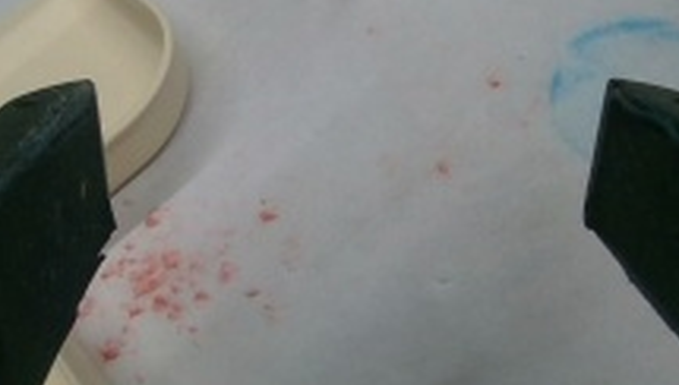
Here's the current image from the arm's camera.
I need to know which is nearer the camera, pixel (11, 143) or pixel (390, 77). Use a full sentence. Depth-wise, of pixel (11, 143) and pixel (390, 77), the nearer is pixel (11, 143).
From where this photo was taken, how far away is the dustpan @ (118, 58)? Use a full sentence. The dustpan @ (118, 58) is at a depth of 9 inches.
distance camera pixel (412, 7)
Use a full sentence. The distance between the lens and pixel (412, 7) is 8 inches.
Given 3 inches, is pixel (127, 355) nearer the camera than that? No.
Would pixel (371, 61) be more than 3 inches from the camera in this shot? Yes.
